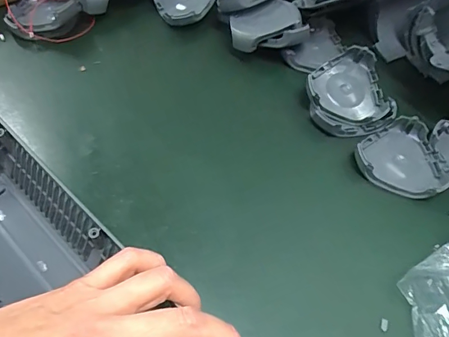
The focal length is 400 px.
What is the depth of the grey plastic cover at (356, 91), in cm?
41.1
